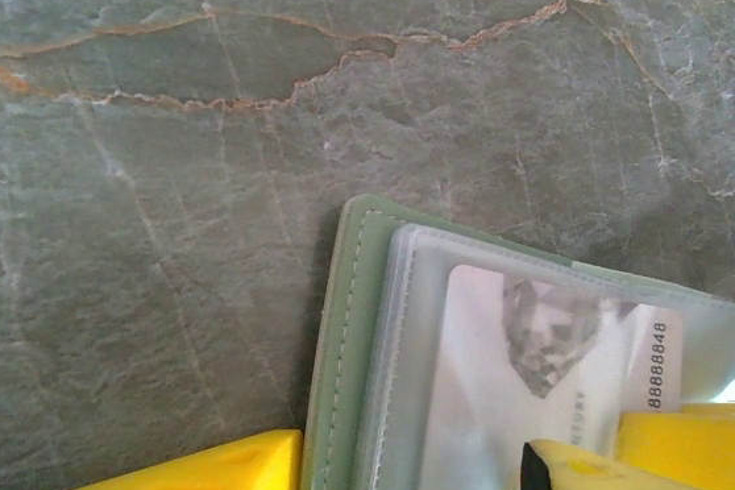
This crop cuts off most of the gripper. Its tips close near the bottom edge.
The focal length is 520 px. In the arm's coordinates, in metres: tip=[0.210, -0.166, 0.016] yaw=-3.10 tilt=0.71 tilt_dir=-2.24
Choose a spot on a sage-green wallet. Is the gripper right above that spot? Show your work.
Sage-green wallet: at (332, 356)
Spot straight below the gripper: (408, 469)
Offset right in the image ≈ -0.012 m
Offset up in the image ≈ 0.021 m
Image right, in the arm's axes = (cos(yaw), sin(yaw)) = (cos(-3.10), sin(-3.10)) = (-0.999, -0.042)
Image up, in the arm's axes = (-sin(yaw), cos(yaw)) = (0.042, -0.999)
Move = offset right × image right + offset up × image up = -0.012 × (-0.999, -0.042) + 0.021 × (0.042, -0.999) = (0.013, -0.020) m
Goal = tip + move = (0.210, -0.166) + (0.013, -0.020) = (0.223, -0.186) m
Distance to move = √(0.013² + (-0.020)²) = 0.024 m
Lined up (within 0.02 m)? 0.024 ≥ 0.02, so no
